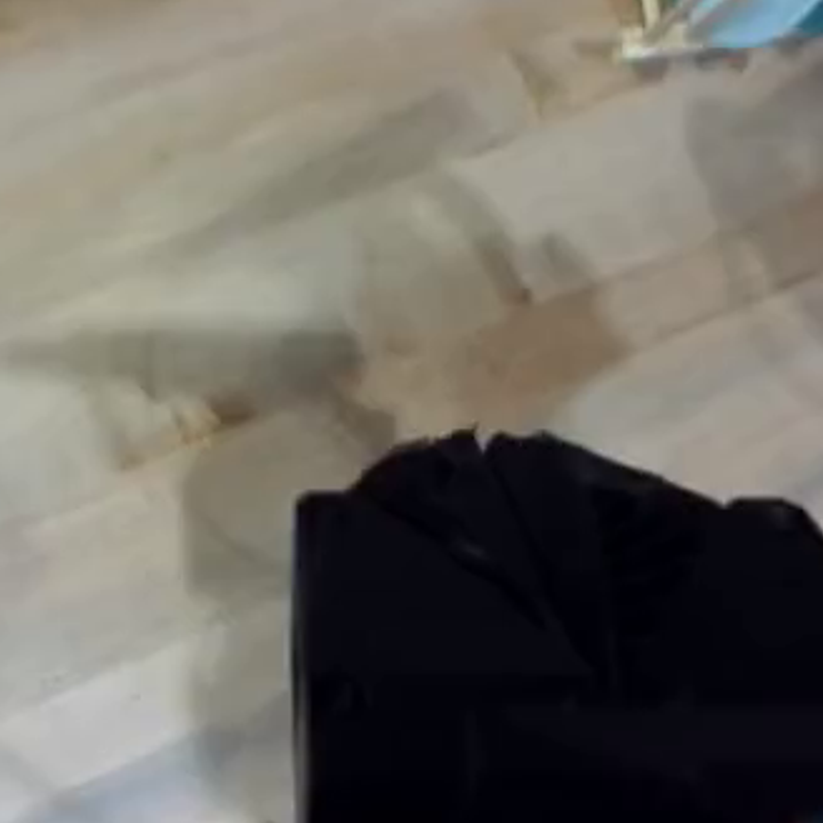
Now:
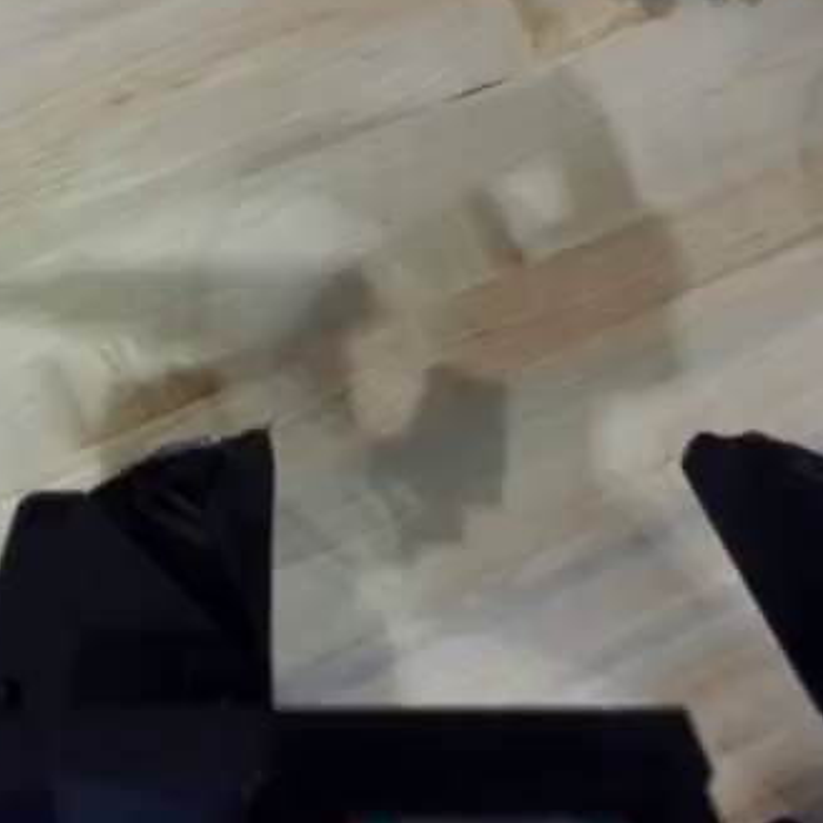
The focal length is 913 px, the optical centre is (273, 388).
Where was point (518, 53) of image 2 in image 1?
[523, 116]
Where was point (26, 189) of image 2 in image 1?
[76, 235]
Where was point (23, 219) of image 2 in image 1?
[73, 262]
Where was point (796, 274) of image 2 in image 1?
[784, 317]
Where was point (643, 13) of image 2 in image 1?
[637, 80]
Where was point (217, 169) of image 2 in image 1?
[248, 218]
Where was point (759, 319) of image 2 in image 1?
[750, 359]
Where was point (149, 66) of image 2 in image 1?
[188, 126]
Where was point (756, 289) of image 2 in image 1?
[747, 331]
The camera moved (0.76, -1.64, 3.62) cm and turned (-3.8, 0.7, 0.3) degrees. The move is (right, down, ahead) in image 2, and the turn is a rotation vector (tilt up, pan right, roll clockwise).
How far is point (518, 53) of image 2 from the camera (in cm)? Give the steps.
Match in image 1: (523, 116)
Lens distortion: small
Without the rotation = (523, 116) rotated by (3.8, -0.7, -0.3) degrees = (515, 48)
Disparity in y = 48 − 53 = -5 px, too small to triangulate
Depth ≈ 45.7 cm
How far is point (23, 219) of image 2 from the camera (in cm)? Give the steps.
Match in image 1: (73, 262)
Lens distortion: small
Without the rotation = (73, 262) rotated by (3.8, -0.7, -0.3) degrees = (58, 200)
Disparity in x = 58 − 23 = 35 px
Pixels from centre = 58 − 273 = -215 px
Depth = (focal length × move right − pixels from centre × move ahead) / disparity = (913 × 0.76 − (-215) × 3.62) / 35 = (693.88 − (-778.3)) / 35 = 1472.18 / 35 = 42.1 cm
